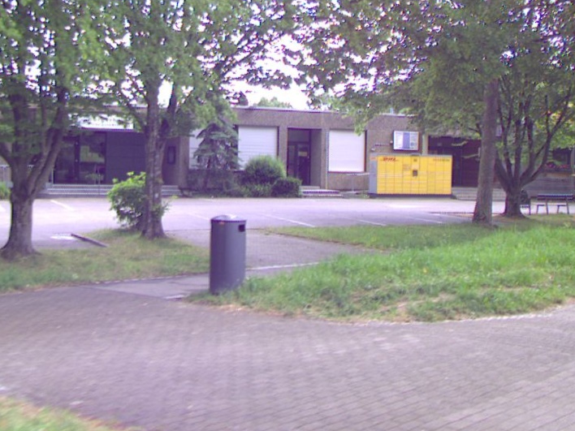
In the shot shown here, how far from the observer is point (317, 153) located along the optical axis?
137 feet

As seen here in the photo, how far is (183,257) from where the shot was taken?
51.4 ft

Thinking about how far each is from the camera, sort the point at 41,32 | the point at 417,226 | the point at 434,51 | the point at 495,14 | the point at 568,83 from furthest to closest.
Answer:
the point at 568,83
the point at 417,226
the point at 495,14
the point at 434,51
the point at 41,32

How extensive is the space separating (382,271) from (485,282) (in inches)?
47.6

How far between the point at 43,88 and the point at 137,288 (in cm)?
447

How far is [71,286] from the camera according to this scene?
38.9 feet

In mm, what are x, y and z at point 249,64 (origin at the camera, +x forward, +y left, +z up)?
(19035, 917, 3455)

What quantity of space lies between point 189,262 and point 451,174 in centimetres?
2867

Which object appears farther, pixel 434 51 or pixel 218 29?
pixel 434 51

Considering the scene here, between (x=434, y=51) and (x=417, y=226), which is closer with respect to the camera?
(x=434, y=51)

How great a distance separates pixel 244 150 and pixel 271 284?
29454mm

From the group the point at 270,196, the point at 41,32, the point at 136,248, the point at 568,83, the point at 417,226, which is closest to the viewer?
the point at 41,32

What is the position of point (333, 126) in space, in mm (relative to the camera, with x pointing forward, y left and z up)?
(41829, -2316, 4443)

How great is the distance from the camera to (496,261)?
10493 mm

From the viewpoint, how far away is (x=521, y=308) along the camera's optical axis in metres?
8.89

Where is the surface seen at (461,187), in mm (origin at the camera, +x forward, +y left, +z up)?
(43125, -8928, 1435)

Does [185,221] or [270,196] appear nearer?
[185,221]

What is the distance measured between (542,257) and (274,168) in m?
28.0

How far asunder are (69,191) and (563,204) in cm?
2195

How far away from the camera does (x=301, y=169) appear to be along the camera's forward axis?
43889mm

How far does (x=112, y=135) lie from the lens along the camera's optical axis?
3930 cm

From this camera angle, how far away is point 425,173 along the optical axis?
4120 centimetres

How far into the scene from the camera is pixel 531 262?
10762 mm
